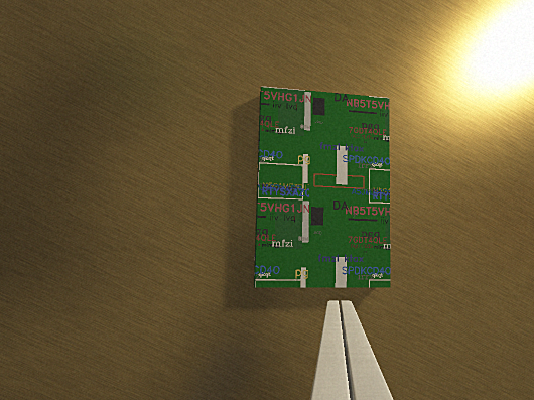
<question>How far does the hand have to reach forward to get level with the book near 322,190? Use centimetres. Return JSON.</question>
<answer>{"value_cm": 15.1}</answer>
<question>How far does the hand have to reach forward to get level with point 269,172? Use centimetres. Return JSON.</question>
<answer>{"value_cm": 15.2}</answer>
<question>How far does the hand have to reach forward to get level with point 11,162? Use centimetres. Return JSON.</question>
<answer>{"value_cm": 13.6}</answer>
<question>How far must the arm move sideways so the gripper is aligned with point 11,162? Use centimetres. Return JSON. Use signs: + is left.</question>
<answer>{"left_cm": 27.0}</answer>
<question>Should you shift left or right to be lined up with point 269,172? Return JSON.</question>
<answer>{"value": "left"}</answer>
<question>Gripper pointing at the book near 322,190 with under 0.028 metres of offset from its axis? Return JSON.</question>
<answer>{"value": true}</answer>
